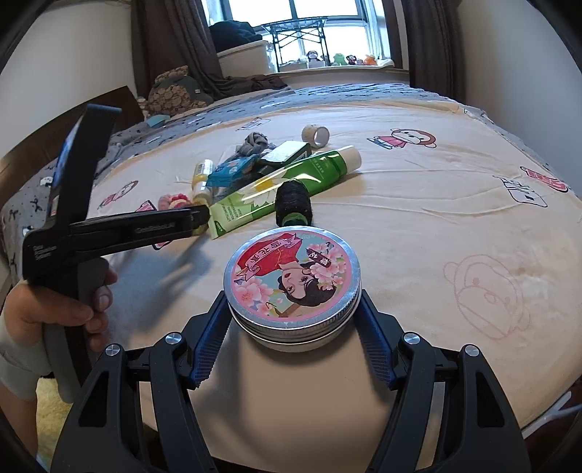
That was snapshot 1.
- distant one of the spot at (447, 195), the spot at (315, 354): the spot at (447, 195)
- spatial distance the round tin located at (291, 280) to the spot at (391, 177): 17 cm
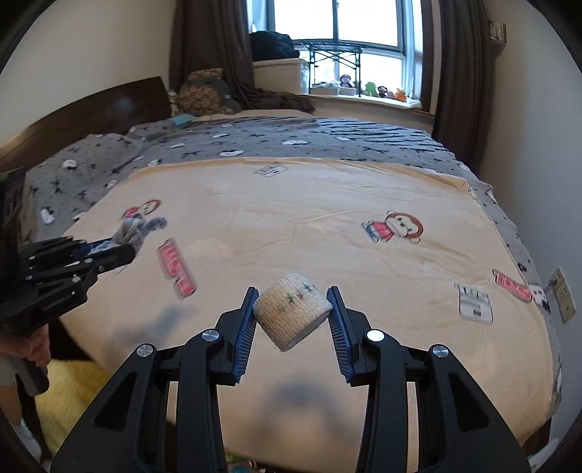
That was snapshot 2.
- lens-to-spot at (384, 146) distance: 71 cm
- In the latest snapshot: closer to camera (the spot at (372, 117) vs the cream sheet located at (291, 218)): the cream sheet located at (291, 218)
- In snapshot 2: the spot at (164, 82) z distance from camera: 134 cm
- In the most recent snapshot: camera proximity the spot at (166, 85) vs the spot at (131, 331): the spot at (131, 331)
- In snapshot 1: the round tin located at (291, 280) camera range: 10 cm
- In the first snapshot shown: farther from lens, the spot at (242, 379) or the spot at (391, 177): the spot at (391, 177)
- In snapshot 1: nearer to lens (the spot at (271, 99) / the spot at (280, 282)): the spot at (280, 282)
